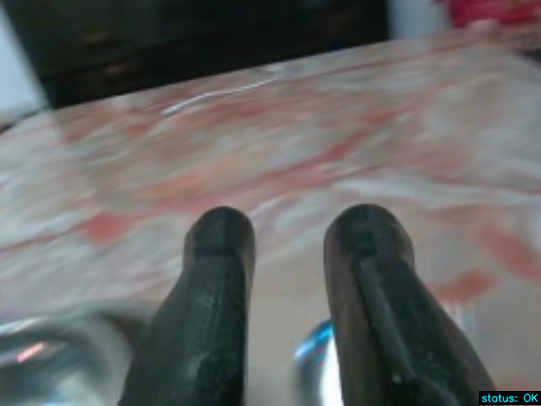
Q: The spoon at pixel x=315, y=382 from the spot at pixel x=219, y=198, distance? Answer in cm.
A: 22.7
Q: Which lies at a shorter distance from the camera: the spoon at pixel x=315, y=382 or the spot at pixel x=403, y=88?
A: spoon at pixel x=315, y=382
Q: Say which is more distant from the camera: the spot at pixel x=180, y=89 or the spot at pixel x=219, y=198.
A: spot at pixel x=180, y=89
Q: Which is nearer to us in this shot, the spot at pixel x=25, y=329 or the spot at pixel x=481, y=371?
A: spot at pixel x=481, y=371
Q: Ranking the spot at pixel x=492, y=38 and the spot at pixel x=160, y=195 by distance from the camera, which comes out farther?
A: spot at pixel x=492, y=38
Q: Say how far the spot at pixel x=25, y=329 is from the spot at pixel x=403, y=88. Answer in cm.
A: 48.6
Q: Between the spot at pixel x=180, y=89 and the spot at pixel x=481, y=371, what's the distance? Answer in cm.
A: 78.4
